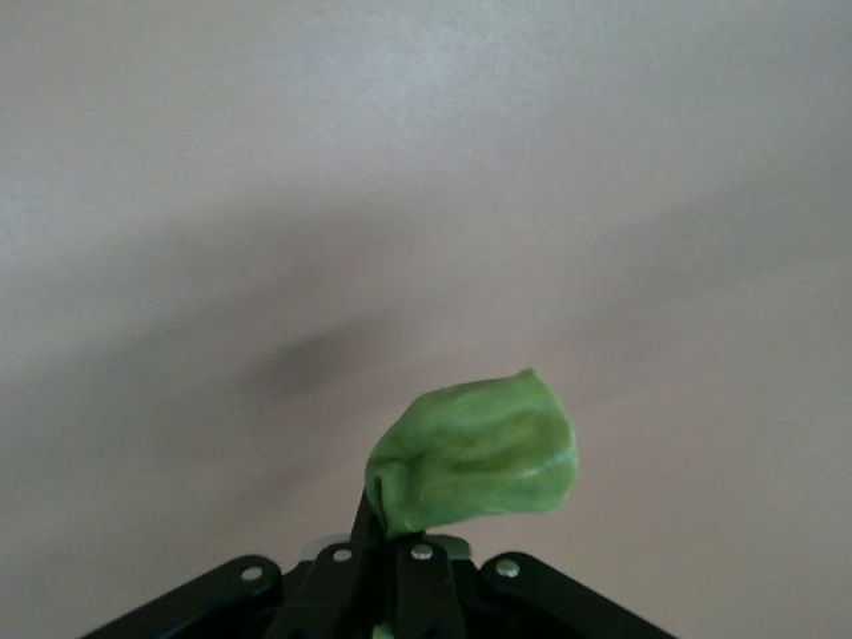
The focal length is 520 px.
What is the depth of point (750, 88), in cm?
28.8
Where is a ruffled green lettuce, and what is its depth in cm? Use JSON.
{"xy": [477, 449], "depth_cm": 12.9}
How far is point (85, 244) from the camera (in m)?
0.258
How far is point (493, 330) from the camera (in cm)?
30.8
